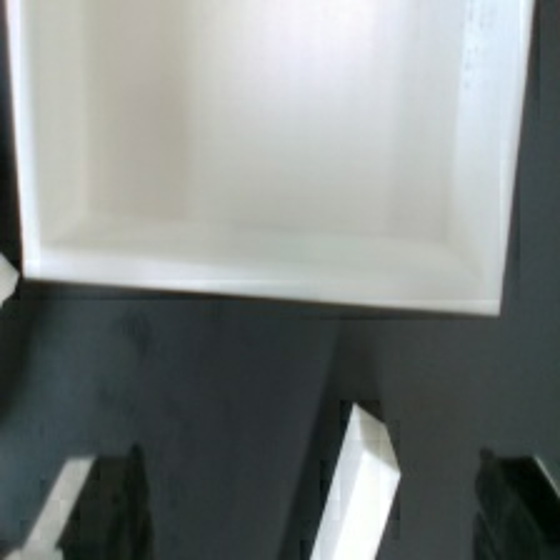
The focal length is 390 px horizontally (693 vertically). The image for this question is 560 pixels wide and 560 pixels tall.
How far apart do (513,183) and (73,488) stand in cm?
22.1

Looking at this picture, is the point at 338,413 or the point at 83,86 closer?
the point at 83,86

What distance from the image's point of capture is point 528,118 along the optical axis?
8.22 inches

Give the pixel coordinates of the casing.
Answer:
(251, 151)

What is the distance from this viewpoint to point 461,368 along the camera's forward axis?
0.754 feet

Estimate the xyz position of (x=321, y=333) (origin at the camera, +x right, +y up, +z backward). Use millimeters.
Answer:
(21, -19, -226)

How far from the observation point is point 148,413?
0.759ft

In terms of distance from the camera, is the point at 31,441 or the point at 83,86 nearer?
the point at 83,86

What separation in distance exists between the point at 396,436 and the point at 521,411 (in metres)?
0.074

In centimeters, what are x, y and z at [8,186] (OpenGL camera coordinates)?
(-14.7, 2.7, -21.1)

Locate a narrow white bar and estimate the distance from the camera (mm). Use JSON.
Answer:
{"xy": [358, 488], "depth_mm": 207}

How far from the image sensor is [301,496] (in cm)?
24.1

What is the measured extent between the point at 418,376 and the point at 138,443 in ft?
0.544

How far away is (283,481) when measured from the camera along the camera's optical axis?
0.784 ft

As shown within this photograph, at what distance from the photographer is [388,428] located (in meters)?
0.235

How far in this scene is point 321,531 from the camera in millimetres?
240

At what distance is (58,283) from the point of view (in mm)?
219

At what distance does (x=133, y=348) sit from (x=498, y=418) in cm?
21.4
